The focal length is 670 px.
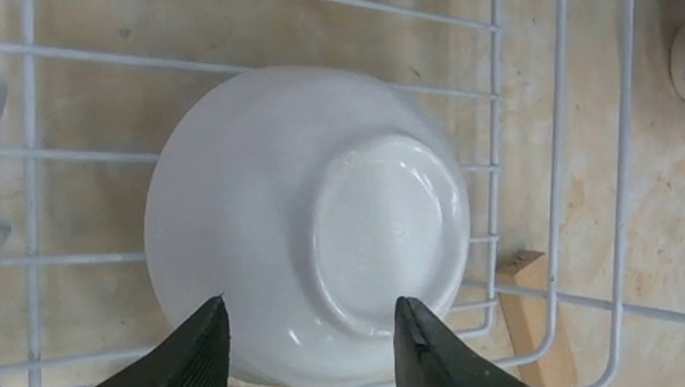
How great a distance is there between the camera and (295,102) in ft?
0.621

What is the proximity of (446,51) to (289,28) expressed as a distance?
82 millimetres

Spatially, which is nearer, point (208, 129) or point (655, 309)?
point (208, 129)

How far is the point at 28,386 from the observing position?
0.686 feet

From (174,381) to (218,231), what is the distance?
0.087 metres

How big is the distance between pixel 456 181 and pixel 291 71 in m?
0.060

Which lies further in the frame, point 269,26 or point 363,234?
point 269,26

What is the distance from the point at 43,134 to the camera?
21.2 centimetres

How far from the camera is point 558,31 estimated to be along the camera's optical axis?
0.343 metres

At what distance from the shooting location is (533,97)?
0.343 meters

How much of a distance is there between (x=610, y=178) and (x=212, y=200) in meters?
0.274

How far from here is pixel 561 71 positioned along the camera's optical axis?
0.345 metres

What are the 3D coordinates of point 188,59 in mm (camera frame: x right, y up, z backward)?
(-56, 48, -240)

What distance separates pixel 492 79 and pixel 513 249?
8.5cm

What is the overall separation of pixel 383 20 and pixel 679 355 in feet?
0.981

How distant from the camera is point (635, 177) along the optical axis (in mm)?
393

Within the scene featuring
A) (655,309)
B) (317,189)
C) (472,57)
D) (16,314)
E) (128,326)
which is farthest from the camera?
(655,309)

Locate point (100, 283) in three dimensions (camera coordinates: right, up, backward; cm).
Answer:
(-8.3, -3.1, -22.2)

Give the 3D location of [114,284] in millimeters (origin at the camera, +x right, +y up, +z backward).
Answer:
(-79, -32, -225)

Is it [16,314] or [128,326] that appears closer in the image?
[16,314]

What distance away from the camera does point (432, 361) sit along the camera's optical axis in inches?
4.08

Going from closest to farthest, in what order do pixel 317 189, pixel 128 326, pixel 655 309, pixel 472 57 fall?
pixel 317 189 < pixel 128 326 < pixel 472 57 < pixel 655 309

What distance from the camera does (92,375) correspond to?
0.725 feet
